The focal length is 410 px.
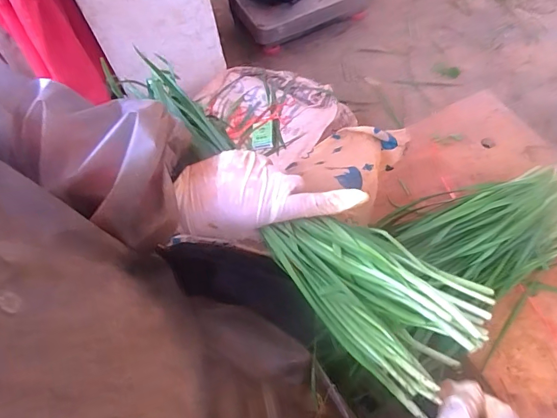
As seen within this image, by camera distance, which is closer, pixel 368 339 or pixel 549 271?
pixel 368 339

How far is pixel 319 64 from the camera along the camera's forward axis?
51.87 inches

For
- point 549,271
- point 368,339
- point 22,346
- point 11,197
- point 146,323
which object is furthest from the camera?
point 549,271

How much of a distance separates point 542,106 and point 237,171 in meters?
1.25

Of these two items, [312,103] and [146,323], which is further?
[312,103]

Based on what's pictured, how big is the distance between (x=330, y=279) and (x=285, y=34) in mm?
1183

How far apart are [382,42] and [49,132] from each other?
4.207 ft

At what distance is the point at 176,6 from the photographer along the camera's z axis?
880mm

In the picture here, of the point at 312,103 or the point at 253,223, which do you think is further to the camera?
the point at 312,103

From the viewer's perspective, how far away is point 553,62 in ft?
4.25

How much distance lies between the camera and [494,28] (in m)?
1.41

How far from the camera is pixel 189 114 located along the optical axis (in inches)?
17.00

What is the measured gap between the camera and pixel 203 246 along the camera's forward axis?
1.608ft

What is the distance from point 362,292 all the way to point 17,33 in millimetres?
795

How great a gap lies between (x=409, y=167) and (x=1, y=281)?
2.112 ft

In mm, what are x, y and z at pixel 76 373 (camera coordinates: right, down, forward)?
(-110, 90, 225)

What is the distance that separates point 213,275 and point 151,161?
18.8 centimetres

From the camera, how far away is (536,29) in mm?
1385

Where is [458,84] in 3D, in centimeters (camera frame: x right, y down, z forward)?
(57.1, -39.2, 128.3)

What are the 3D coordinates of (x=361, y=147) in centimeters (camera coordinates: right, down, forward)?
(12.4, -9.2, 61.0)

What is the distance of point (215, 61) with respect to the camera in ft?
3.50

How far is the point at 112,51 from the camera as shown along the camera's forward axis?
0.90 meters

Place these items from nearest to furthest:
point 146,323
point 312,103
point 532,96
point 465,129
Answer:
point 146,323 → point 465,129 → point 312,103 → point 532,96
